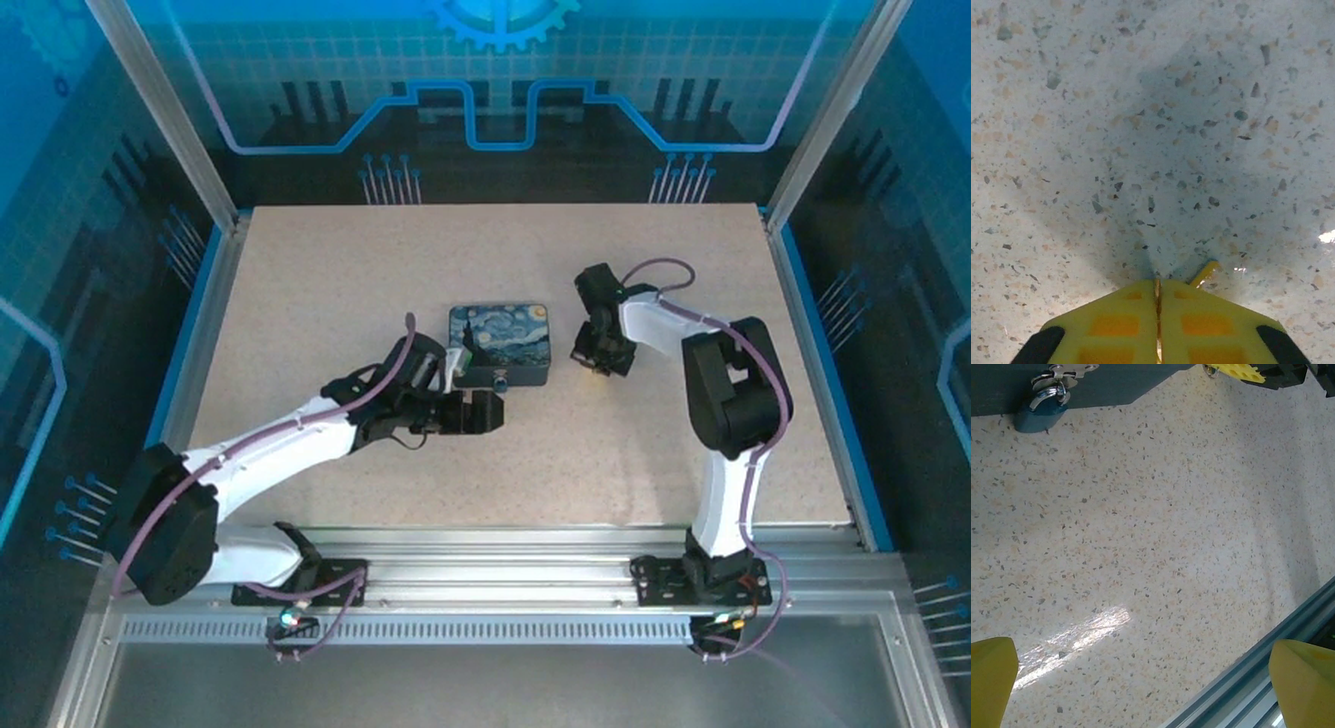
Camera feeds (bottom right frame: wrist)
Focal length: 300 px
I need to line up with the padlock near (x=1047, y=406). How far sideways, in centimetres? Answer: 5.1 to the left
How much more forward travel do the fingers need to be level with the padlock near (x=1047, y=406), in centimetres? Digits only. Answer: 10.2
